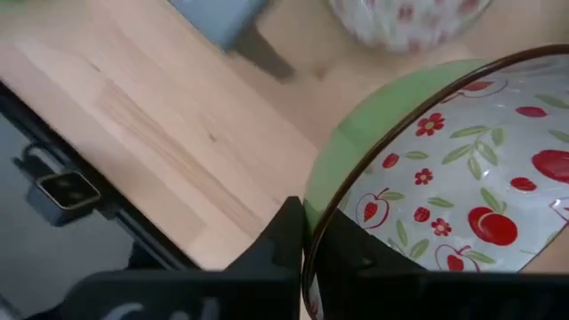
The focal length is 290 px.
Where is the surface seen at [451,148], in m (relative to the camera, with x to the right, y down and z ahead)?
(0.080, -0.006, 0.139)

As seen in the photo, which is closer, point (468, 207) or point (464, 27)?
point (468, 207)

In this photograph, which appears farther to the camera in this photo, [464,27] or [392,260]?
[464,27]

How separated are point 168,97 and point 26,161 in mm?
181

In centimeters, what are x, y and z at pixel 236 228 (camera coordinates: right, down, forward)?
(-5.4, 7.6, 32.4)

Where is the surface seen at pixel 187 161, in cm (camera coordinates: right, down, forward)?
(-11.0, 0.0, 32.5)

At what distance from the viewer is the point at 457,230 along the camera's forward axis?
0.149 metres

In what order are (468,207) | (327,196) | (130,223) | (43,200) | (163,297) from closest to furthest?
(163,297)
(327,196)
(468,207)
(43,200)
(130,223)

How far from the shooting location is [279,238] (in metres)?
0.069

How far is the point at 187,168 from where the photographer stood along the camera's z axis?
12.84 inches

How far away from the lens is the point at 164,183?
338 mm

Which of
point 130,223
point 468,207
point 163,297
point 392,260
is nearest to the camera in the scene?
point 163,297

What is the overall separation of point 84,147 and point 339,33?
0.331m

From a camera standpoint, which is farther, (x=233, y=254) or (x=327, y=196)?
(x=233, y=254)

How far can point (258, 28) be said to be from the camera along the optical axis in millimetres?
278

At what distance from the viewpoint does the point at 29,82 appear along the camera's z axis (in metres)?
0.365

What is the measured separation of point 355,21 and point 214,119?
166 mm

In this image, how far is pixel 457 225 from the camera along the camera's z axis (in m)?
0.150

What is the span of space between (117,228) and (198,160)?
0.492ft

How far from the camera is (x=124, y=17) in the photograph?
314 millimetres

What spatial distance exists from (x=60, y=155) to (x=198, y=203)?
6.88 inches

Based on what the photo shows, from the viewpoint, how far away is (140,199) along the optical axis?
0.351 meters

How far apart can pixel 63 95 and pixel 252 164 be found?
0.260 meters
